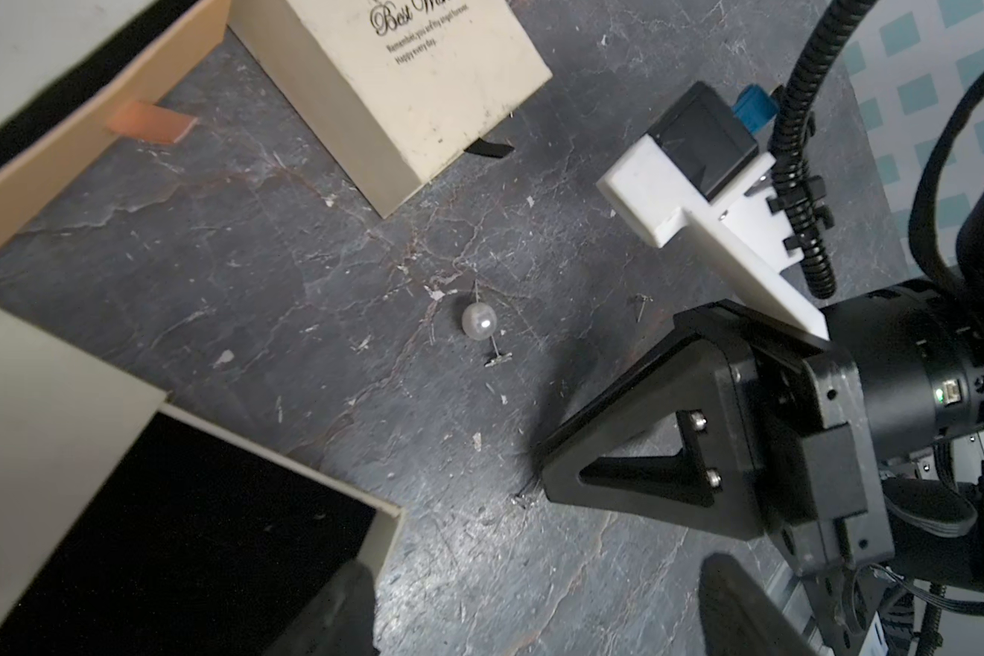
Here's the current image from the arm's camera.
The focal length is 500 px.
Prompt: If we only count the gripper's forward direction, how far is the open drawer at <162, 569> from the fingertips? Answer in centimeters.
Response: 1.5 cm

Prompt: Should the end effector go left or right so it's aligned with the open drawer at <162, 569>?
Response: Left

